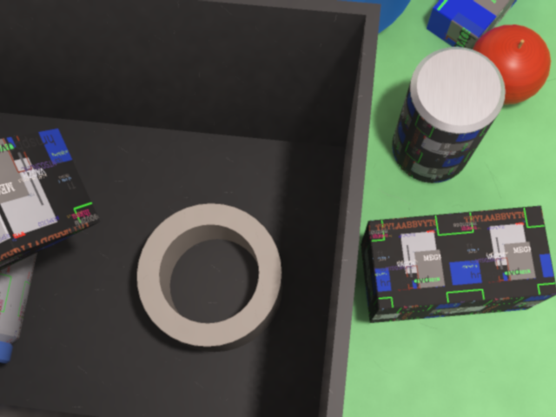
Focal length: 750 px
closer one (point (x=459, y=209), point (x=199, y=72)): point (x=199, y=72)
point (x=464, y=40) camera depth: 64.5 centimeters
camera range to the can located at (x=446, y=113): 52.0 centimeters
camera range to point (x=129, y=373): 59.6 centimeters
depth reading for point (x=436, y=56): 53.2 centimeters
